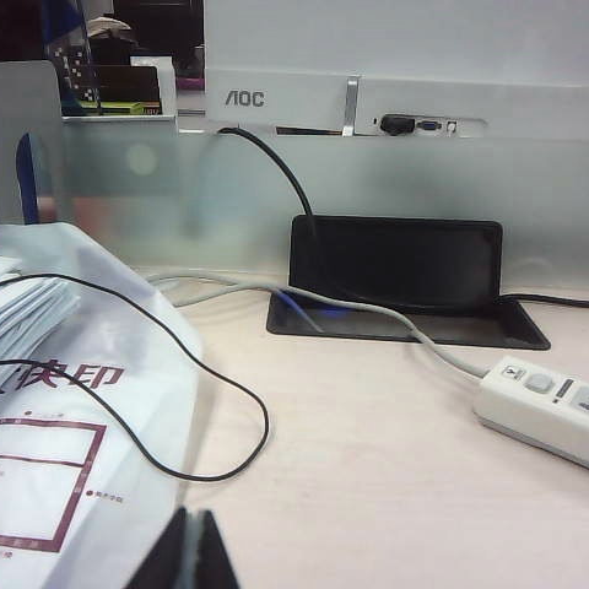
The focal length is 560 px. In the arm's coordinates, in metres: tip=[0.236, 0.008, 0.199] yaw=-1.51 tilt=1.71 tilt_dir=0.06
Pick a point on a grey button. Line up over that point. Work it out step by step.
Grey button: pixel (541, 384)
Where the gripper would land: below the image
Offset right in the image ≈ 0.211 m
Offset up in the image ≈ 0.276 m
Image right, in the arm's axes = (cos(yaw), sin(yaw)) = (cos(-1.51), sin(-1.51)) = (0.061, -0.998)
Image up, in the arm's axes = (-sin(yaw), cos(yaw)) = (0.998, 0.061)
Move = offset right * image right + offset up * image up = 0.211 * (0.061, -0.998) + 0.276 * (0.998, 0.061) = (0.288, -0.194) m
New position = tip + move = (0.236, 0.008) + (0.288, -0.194) = (0.524, -0.186) m
Distance to move = sqrt(0.288^2 + (-0.194)^2) = 0.347 m
Lined up already (within 0.02 m)? 0.347 >= 0.02, so no
